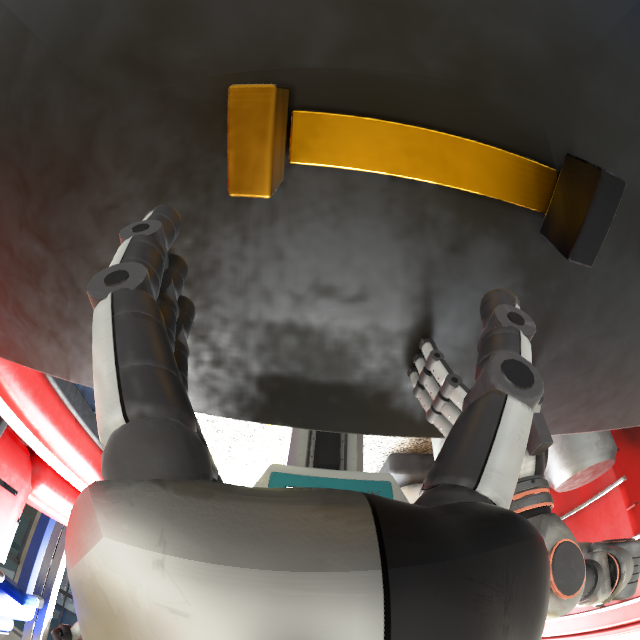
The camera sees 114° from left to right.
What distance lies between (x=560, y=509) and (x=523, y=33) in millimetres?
2487

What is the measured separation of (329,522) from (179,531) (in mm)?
17

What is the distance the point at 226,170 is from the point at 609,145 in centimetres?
34.0

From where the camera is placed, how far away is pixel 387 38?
6.24 inches

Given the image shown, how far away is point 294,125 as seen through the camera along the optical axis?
0.192 meters

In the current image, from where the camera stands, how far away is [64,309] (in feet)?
1.126

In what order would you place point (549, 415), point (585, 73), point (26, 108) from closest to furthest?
1. point (585, 73)
2. point (26, 108)
3. point (549, 415)

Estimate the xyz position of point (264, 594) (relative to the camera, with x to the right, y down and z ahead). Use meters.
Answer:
(-0.005, 0.026, 0.022)

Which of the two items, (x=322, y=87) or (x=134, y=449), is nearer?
(x=134, y=449)

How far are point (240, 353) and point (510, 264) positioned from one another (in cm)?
30.4

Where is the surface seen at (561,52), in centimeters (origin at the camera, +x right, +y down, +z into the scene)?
(18.8, -20.8, 13.5)

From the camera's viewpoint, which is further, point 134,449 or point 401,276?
point 401,276

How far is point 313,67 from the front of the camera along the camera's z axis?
0.582ft

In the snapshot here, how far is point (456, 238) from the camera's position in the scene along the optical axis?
0.255 m

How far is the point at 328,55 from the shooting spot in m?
0.171

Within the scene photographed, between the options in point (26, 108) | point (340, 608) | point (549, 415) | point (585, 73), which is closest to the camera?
point (340, 608)

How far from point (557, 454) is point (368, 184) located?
1678mm

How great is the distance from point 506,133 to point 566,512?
7.811 ft

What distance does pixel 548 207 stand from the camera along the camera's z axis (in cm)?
20.5

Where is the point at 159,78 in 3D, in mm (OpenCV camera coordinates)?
(-126, -189, 179)

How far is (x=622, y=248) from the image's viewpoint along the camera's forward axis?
23.0 cm

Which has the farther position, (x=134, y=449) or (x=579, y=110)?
(x=579, y=110)

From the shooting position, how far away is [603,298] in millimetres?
272
